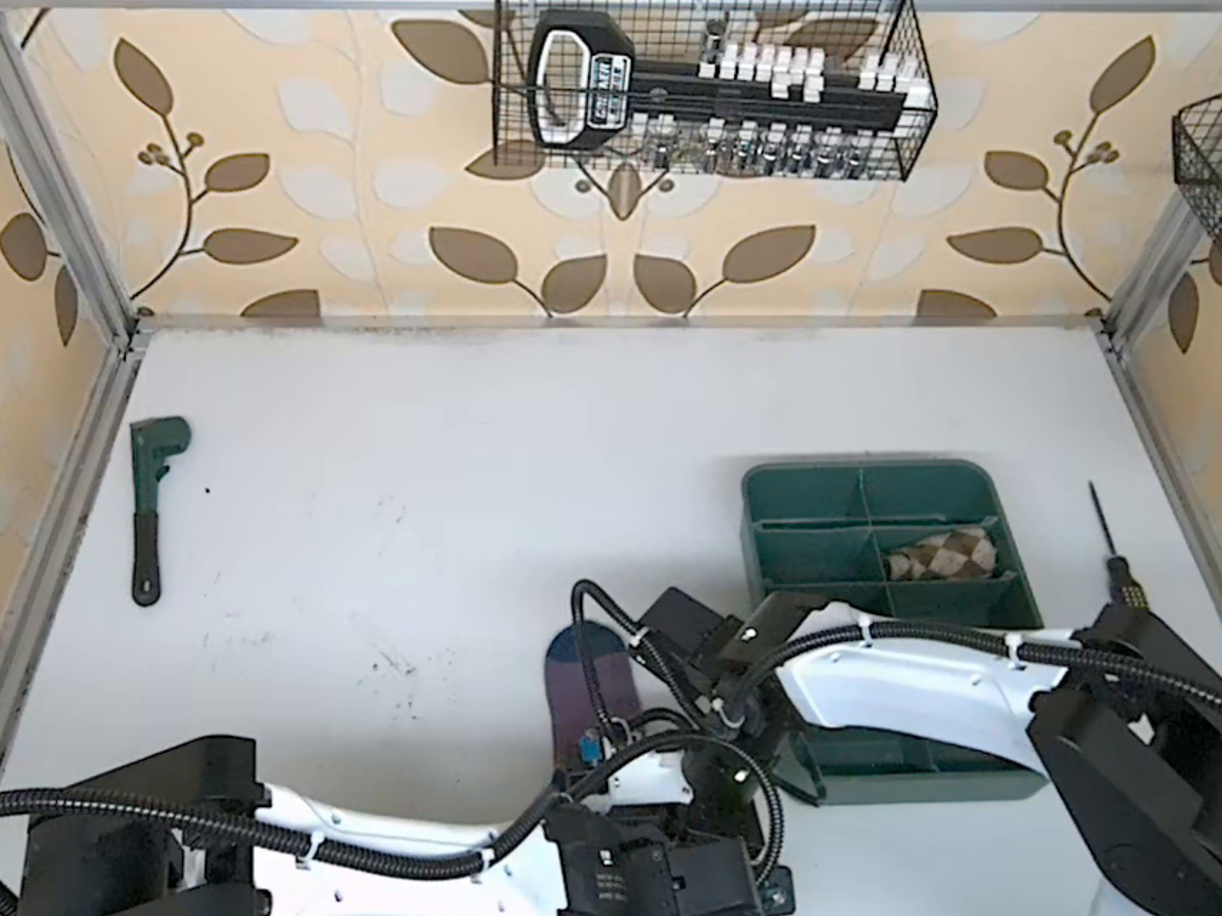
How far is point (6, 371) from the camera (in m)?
1.043
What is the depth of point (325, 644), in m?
0.972
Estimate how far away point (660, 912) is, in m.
0.601
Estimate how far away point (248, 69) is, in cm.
101.2
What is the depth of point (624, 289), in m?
1.232
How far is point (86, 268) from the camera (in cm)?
118.4
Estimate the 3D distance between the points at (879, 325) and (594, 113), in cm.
51.9
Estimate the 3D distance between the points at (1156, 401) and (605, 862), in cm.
95.9
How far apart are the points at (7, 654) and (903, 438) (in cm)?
93.0
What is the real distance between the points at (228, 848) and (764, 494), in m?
0.660
